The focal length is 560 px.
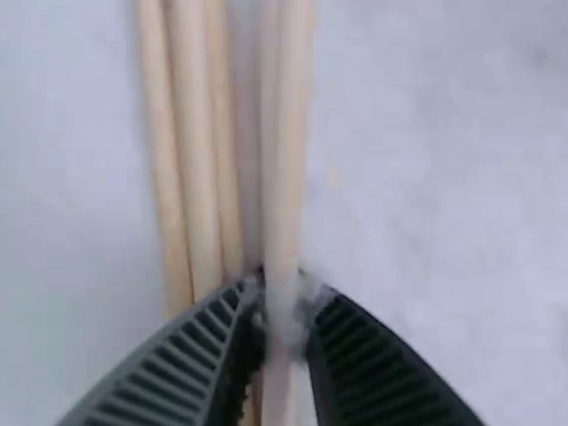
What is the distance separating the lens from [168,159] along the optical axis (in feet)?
0.370

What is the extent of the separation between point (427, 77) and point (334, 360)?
0.184 ft

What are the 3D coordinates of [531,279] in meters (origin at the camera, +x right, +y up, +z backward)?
(0.053, -0.014, -0.119)

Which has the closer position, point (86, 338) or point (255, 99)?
point (255, 99)

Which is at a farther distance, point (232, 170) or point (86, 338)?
point (86, 338)

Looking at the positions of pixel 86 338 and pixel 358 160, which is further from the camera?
pixel 86 338

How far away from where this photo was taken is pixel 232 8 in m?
0.101

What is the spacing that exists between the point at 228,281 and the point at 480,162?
57 millimetres

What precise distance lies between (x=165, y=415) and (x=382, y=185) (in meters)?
0.059

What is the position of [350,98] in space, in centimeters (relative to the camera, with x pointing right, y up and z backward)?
(1.3, 2.2, -10.8)

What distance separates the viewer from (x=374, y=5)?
0.101m

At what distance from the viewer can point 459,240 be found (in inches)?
4.62

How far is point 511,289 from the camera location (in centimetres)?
12.1

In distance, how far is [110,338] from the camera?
13.4 cm

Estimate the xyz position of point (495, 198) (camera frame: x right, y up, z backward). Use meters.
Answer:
(0.043, 0.003, -0.113)

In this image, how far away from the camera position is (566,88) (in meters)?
0.104

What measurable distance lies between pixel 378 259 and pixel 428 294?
0.046ft

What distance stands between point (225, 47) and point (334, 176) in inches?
1.31

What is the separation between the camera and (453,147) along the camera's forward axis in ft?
0.360

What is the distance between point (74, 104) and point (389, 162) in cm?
6.4

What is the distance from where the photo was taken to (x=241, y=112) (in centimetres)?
10.6
